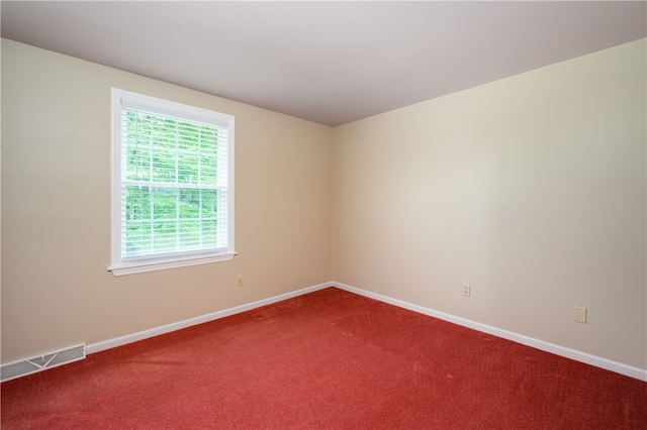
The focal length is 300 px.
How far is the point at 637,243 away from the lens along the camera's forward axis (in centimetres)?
219

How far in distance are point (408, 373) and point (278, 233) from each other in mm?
2259

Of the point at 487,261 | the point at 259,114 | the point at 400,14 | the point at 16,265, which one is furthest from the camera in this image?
the point at 259,114

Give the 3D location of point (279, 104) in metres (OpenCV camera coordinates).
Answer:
(-0.51, -1.29, 3.51)

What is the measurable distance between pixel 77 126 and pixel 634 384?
461 centimetres

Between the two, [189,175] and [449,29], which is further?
[189,175]

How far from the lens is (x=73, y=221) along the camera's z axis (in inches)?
96.2

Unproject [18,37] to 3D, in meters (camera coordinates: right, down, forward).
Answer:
(-2.17, -1.26, 2.14)

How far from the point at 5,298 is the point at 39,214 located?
64cm

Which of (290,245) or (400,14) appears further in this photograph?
(290,245)

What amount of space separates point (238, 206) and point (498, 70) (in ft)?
9.49

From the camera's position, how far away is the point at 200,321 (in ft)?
10.4

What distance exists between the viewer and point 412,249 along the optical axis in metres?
3.58

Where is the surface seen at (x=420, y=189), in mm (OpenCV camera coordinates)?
(1120, -299, 3490)

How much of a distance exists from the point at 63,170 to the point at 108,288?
1043mm

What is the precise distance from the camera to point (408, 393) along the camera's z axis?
2014 mm

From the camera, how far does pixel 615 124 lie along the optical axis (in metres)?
2.26

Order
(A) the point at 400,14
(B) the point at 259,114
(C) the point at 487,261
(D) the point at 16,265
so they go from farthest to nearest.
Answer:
1. (B) the point at 259,114
2. (C) the point at 487,261
3. (D) the point at 16,265
4. (A) the point at 400,14

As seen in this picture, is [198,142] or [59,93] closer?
[59,93]

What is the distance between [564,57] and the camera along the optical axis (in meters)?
2.39

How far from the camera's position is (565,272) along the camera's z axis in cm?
251

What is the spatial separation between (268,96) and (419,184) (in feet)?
6.42

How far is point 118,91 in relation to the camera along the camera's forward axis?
2615 mm
